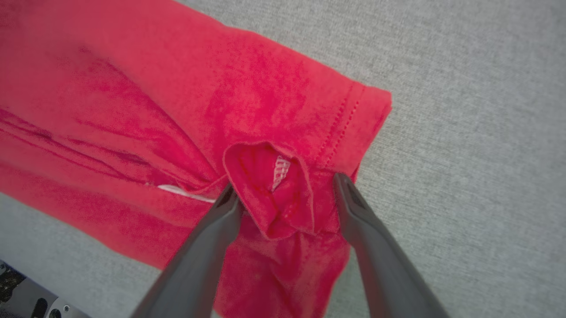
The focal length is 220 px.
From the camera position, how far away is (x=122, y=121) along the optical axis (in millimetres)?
109

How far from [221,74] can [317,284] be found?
108mm

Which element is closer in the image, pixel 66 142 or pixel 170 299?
pixel 170 299

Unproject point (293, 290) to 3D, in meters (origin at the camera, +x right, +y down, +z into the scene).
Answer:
(0.006, 0.062, 0.100)

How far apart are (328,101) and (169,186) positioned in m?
0.088

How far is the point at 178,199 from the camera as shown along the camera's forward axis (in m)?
0.107

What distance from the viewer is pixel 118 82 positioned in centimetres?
11.0

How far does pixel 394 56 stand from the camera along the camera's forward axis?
11.2cm

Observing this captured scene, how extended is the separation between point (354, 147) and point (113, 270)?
148 millimetres

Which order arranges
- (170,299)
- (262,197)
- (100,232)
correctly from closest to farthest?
(170,299), (262,197), (100,232)

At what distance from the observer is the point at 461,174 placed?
104 mm

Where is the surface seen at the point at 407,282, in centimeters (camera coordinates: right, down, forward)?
(3.4, 3.4, 5.7)

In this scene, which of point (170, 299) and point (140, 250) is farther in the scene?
point (140, 250)

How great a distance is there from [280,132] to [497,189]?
0.111m

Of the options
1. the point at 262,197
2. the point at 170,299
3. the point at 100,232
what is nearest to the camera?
the point at 170,299

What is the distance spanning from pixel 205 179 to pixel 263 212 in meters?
0.035

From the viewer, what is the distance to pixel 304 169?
9.3cm

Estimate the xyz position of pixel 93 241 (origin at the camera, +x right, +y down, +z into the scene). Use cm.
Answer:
(-10.9, 4.9, 12.2)

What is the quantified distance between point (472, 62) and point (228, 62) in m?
0.126

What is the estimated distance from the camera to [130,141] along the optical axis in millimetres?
107

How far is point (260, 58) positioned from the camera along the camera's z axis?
0.331 ft

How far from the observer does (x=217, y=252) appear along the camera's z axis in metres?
0.073
